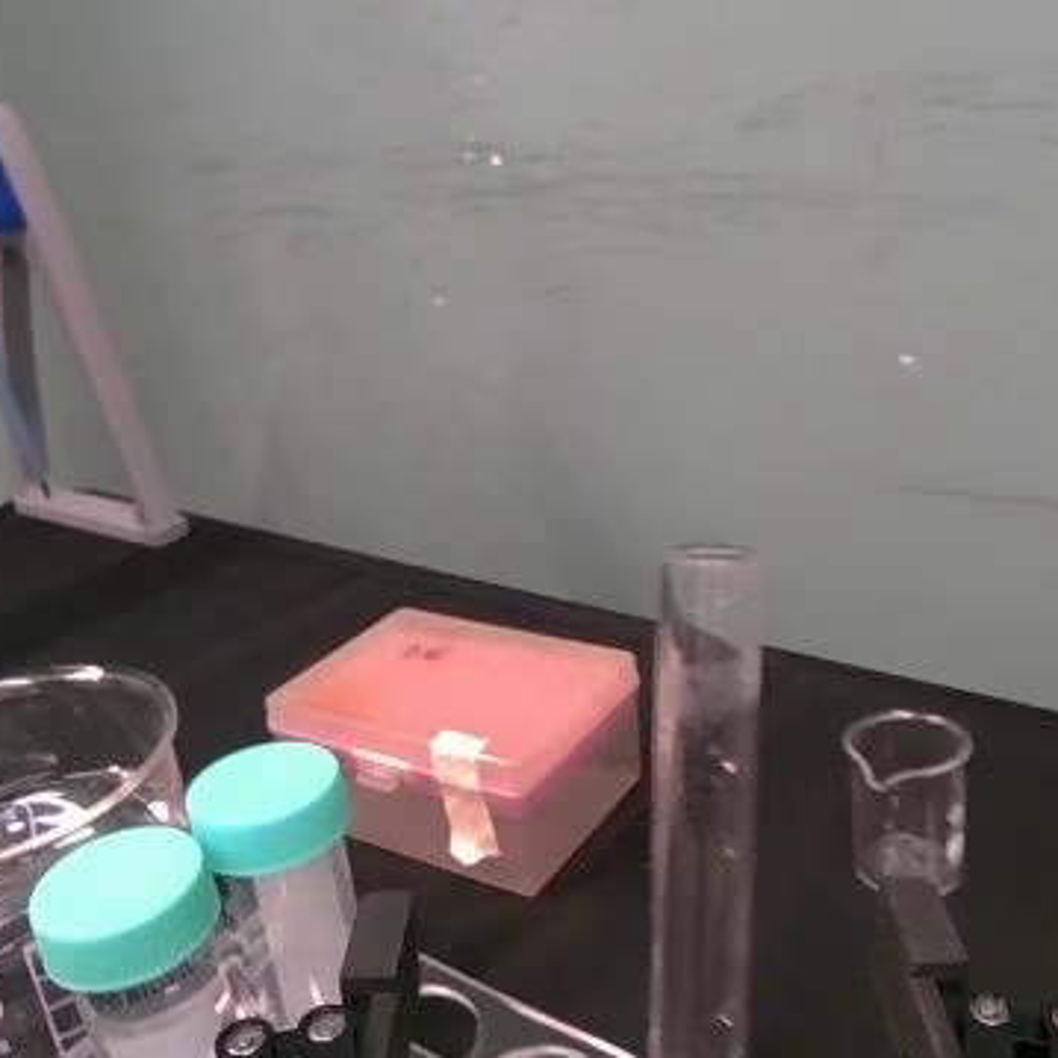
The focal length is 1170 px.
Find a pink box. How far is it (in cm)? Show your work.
Pixel: (408, 688)
Endpoints: (430, 866), (477, 623)
Apparent size = √((477 − 430)² + (866 − 623)²) = 248 px
True size ≈ 9.7 cm
Depth = focal length × true size / apparent size = 1170 × 9.7 / 248 = 45.8 cm
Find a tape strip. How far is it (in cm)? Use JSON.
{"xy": [473, 800], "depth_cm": 39.3}
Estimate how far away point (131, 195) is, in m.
1.163
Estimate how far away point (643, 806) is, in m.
0.444
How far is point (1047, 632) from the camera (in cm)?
75.8
